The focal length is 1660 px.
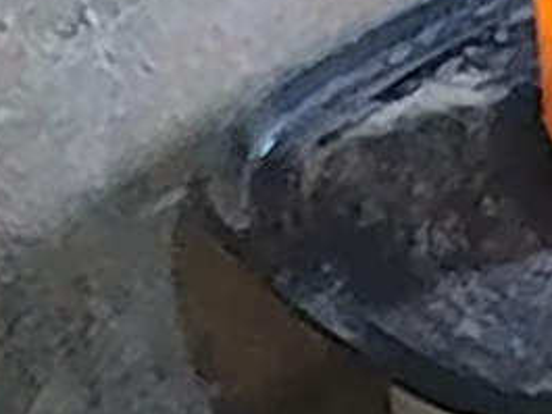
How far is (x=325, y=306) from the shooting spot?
710 mm

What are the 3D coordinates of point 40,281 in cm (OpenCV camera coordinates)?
(-11.3, 3.7, 83.1)

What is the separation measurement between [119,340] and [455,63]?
0.743 feet

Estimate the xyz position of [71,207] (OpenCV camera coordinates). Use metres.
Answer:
(-0.097, 0.000, 0.818)

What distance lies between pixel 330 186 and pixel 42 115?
0.14 metres

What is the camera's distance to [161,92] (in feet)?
2.69

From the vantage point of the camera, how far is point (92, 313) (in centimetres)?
86.2

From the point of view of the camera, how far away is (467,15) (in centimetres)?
88.0

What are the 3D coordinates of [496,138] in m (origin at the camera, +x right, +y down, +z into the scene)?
(0.110, -0.035, 0.828)

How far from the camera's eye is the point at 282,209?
0.76 m

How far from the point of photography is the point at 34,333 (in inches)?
33.27

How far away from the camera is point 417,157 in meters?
0.82

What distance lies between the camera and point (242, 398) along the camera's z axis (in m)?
0.99

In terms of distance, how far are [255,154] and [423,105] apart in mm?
96

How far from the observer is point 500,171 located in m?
0.81
